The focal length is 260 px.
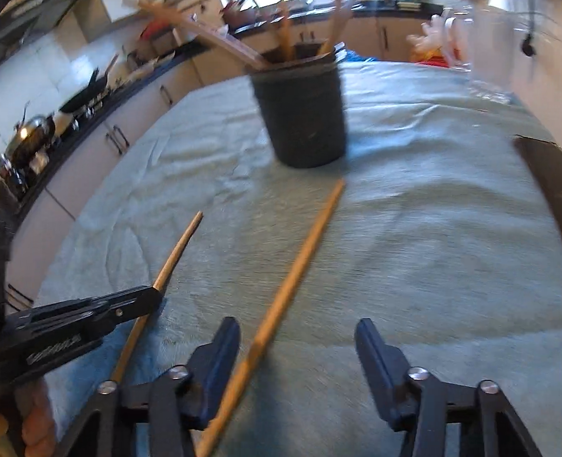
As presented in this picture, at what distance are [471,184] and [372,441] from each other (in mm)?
200

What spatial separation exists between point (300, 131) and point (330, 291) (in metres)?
0.128

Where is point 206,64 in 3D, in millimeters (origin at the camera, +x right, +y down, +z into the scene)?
(-467, -1018, 1291)

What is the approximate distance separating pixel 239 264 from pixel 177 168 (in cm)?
18.7

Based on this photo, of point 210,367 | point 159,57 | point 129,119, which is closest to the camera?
point 210,367

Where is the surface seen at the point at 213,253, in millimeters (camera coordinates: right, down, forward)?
(-52, 19, 191)

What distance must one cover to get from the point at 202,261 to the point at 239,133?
0.187 meters

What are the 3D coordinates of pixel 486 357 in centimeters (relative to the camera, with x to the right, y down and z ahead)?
(11.2, 6.7, 9.2)

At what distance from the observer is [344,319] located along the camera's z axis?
0.134m

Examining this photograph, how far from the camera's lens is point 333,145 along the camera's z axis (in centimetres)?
21.2

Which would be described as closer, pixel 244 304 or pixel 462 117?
pixel 244 304

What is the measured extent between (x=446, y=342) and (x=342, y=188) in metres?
0.136

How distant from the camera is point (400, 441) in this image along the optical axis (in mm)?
81

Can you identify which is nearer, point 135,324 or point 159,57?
point 135,324

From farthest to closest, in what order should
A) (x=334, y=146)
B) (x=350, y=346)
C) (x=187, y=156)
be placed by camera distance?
(x=187, y=156) → (x=334, y=146) → (x=350, y=346)

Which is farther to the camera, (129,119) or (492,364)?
(129,119)

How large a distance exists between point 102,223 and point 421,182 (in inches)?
14.42

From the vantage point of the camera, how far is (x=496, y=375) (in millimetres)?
83

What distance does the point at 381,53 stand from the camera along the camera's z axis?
1.014 metres

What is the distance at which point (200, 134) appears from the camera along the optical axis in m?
0.345

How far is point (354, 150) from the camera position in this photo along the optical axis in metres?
0.226

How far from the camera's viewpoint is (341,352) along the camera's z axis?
122mm

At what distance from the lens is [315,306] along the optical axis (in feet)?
0.470
